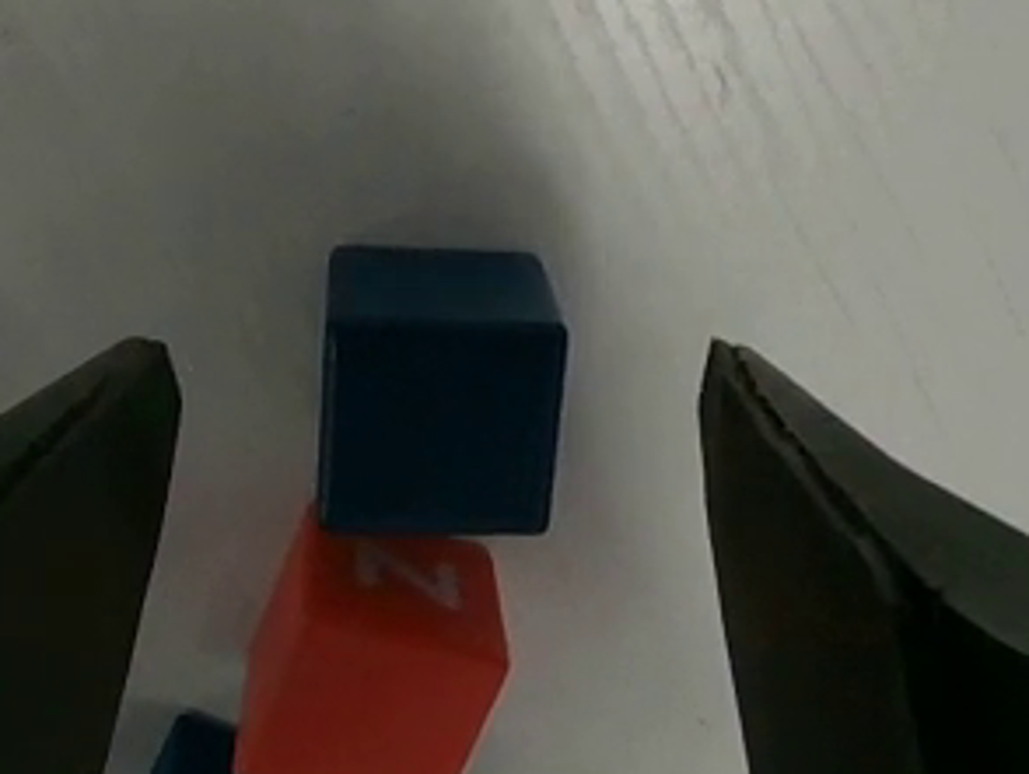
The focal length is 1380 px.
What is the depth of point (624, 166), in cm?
19.4
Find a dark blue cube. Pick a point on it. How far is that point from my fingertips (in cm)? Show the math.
Where the fingertips would meet: pixel (436, 377), depth: about 14.9 cm
Dark blue cube: pixel (442, 341), depth: about 16.7 cm
Forward = object depth - fingertip depth = 16.7 - 14.9 = 1.8 cm
Right of the fingertips: about 0.0 cm
Down from the fingertips: about -0.2 cm
Straight-line distance = sqrt(forward^2 + right^2 + down^2) = sqrt(1.8^2 + 0.0^2 + (-0.2)^2) = 1.8 cm
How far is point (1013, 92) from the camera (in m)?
0.196
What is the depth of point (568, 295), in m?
0.198
